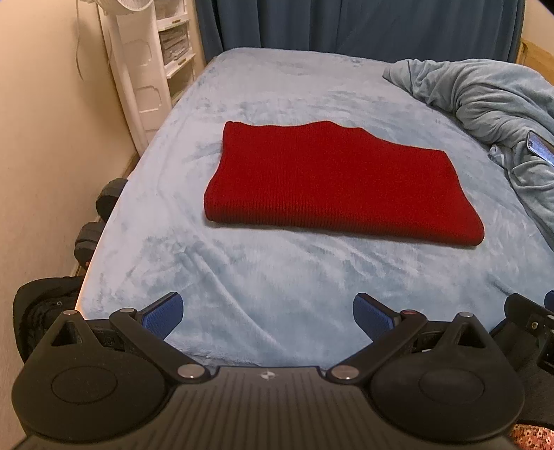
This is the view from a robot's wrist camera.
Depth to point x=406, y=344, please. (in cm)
7.2 cm
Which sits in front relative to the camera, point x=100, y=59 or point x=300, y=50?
point x=100, y=59
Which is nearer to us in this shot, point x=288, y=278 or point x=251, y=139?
point x=288, y=278
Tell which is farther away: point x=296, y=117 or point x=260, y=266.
point x=296, y=117
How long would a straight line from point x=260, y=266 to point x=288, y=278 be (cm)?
4.2 cm
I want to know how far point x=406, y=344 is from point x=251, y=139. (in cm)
49.2 cm
